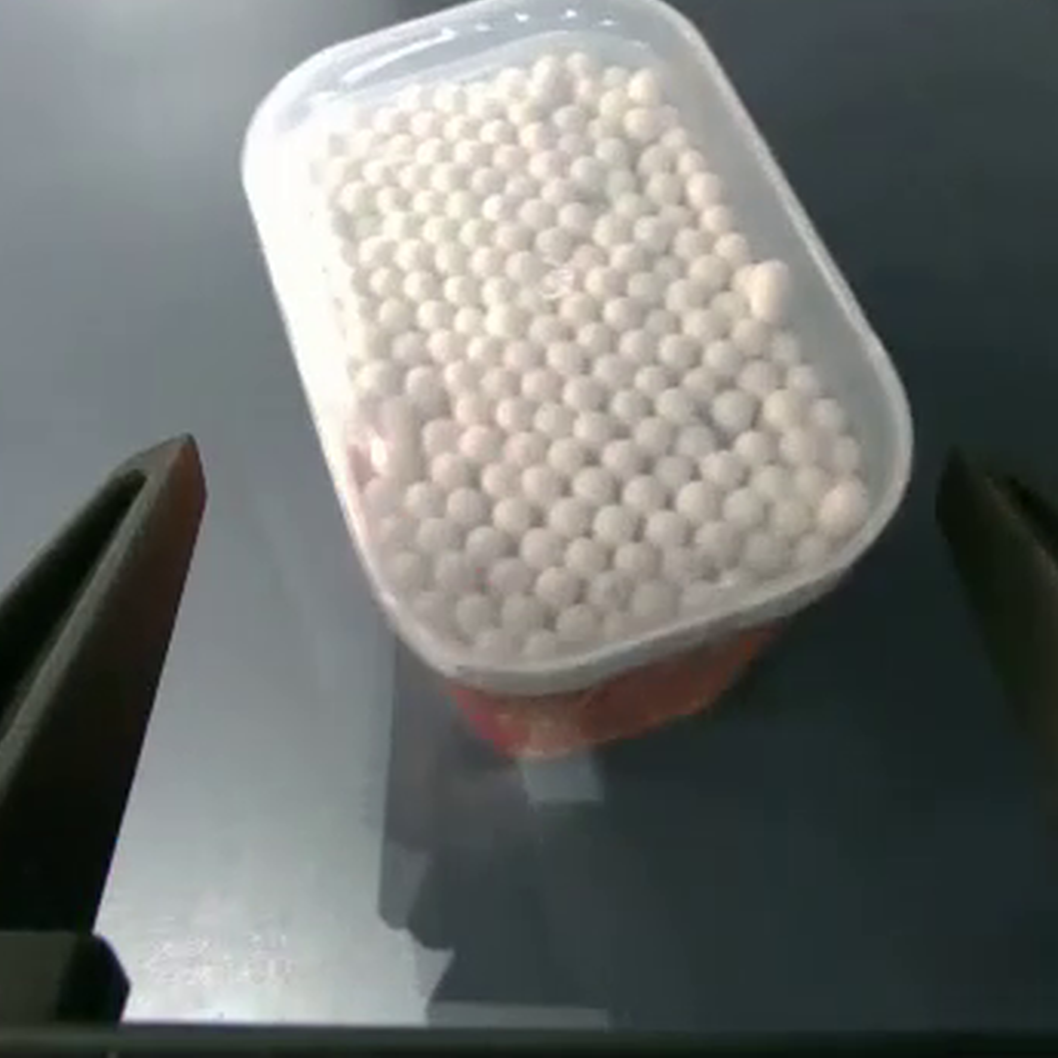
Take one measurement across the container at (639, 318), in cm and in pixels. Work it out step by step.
True size ≈ 6.6 cm
Opposite edges: (317, 422), (828, 258)
Size in pixels = √((828 - 317)² + (422 - 258)²) = 537 px
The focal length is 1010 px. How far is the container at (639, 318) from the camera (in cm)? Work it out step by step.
Distance from the camera = focal length · true size / size in pixels = 1010 · 6.6 / 537 = 12.4 cm
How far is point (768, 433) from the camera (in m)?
0.12
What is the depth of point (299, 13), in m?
0.25
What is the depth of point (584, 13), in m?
0.14
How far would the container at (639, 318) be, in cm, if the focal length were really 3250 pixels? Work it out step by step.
Distance from the camera = focal length · true size / size in pixels = 3250 · 6.6 / 537 = 39.9 cm
